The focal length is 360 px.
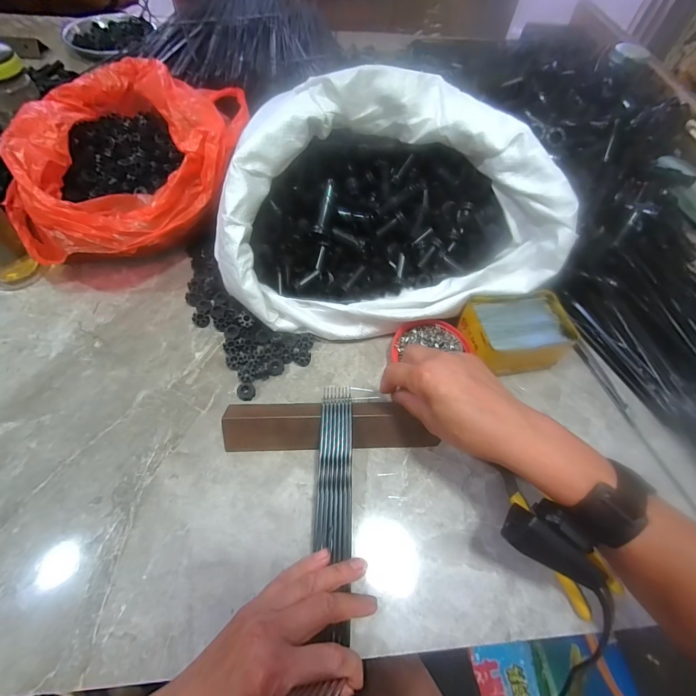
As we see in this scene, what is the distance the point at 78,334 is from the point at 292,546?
0.346 m

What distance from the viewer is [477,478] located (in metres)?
0.364

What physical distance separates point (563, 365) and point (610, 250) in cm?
19.1

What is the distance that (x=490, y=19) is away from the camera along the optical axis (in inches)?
60.13

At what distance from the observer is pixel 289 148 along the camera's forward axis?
37.4cm

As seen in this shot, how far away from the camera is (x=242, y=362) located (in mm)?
405

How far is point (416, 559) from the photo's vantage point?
32.3 cm

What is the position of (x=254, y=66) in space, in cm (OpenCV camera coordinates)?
(-15.9, -47.8, 60.9)

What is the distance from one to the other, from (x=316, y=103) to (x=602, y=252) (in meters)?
0.418

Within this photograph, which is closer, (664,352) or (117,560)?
(117,560)

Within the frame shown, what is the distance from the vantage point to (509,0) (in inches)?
58.39

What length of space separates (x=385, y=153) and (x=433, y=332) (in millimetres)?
222

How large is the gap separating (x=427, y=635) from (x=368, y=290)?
13.14 inches

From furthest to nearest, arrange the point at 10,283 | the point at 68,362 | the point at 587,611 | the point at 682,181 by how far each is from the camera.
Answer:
the point at 682,181 > the point at 10,283 > the point at 68,362 > the point at 587,611

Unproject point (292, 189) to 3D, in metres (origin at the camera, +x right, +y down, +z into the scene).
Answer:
(-0.067, -0.191, 0.432)

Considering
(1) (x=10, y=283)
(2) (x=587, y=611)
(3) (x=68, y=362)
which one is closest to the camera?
(2) (x=587, y=611)

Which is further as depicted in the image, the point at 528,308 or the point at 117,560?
the point at 528,308

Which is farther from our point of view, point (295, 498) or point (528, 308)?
point (528, 308)

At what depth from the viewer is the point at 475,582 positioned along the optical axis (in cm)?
31.8

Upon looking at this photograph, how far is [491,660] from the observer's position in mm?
901

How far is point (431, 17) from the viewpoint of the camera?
5.064 feet

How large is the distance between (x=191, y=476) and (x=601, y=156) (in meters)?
0.680

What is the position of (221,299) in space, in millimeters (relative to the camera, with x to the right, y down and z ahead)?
(-159, -61, 449)
